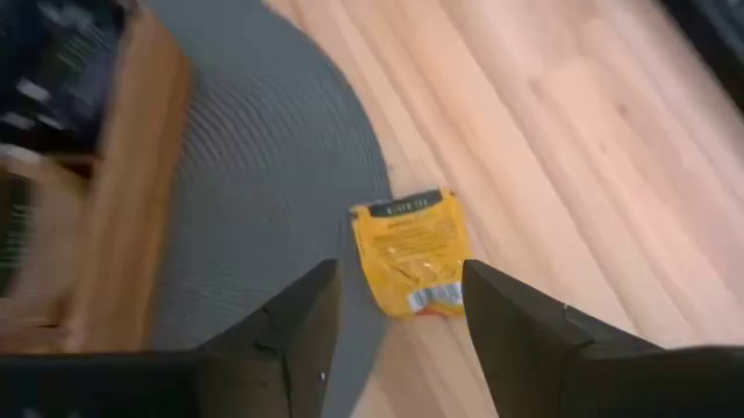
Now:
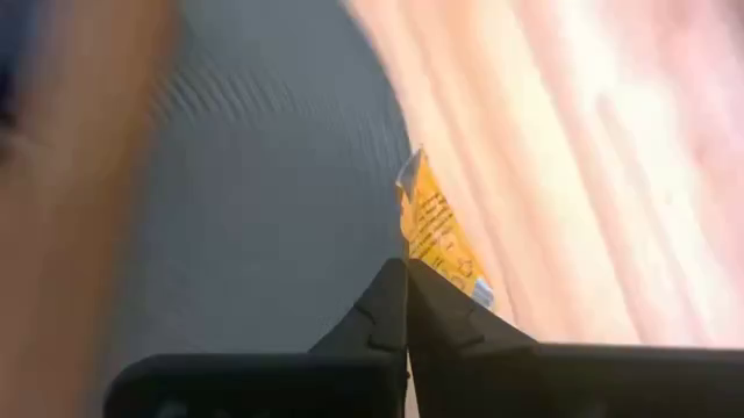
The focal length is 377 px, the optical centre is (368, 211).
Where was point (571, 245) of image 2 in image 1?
[528, 196]
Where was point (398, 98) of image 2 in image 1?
[374, 106]
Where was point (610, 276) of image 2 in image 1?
[566, 216]
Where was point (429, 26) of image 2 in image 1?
[390, 51]
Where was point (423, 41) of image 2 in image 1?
[387, 62]
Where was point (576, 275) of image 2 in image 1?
[536, 219]
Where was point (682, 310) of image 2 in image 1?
[633, 236]
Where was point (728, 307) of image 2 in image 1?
[671, 228]
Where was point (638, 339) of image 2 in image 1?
[599, 264]
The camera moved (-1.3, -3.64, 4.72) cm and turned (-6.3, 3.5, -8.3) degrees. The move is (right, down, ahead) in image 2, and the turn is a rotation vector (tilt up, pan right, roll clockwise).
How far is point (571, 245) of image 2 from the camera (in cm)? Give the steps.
Same point in image 1: (528, 196)
Lens distortion: small
Without the rotation = (528, 196) rotated by (6.3, -3.5, 8.3) degrees = (506, 176)
Shift in y = 176 - 245 = -69 px
Pixels from centre = 176 - 211 = -35 px
Depth = (focal length * move down - pixels from centre * move ahead) / shift = (377 * (-3.64) - (-35) * 4.72) / (-69) = (-1372.28 - (-165.2)) / (-69) = -1207.08 / (-69) = 17.5 cm
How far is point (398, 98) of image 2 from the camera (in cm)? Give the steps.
Same point in image 1: (374, 106)
Lens distortion: small
Without the rotation = (374, 106) rotated by (6.3, -3.5, 8.3) degrees = (370, 60)
Shift in y = 60 - 98 = -38 px
Pixels from centre = 60 - 211 = -151 px
Depth = (focal length * move down - pixels from centre * move ahead) / shift = (377 * (-3.64) - (-151) * 4.72) / (-38) = (-1372.28 - (-712.72)) / (-38) = -659.56 / (-38) = 17.4 cm
